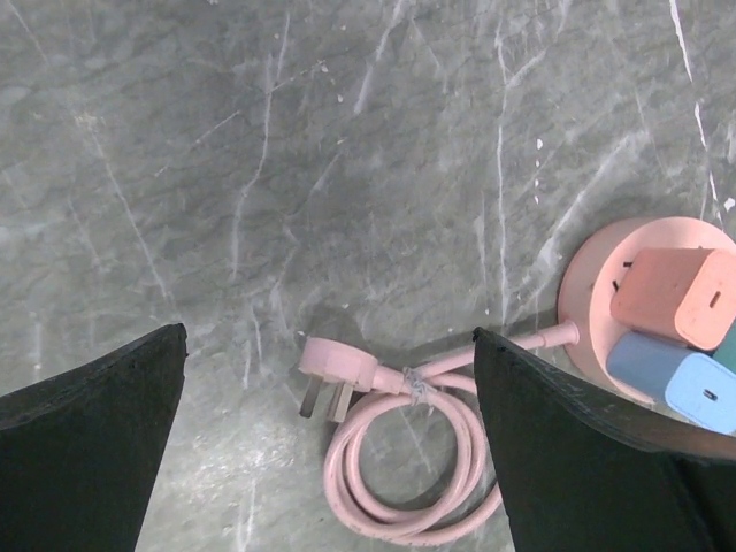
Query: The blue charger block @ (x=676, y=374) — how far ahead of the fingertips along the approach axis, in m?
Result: 0.023 meters more.
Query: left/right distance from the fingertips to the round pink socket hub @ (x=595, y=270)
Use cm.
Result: 13.3 centimeters right, more or less.
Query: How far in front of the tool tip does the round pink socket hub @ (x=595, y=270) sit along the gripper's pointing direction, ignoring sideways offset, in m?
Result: 0.085 meters or so.
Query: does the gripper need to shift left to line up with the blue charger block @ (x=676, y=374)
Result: no
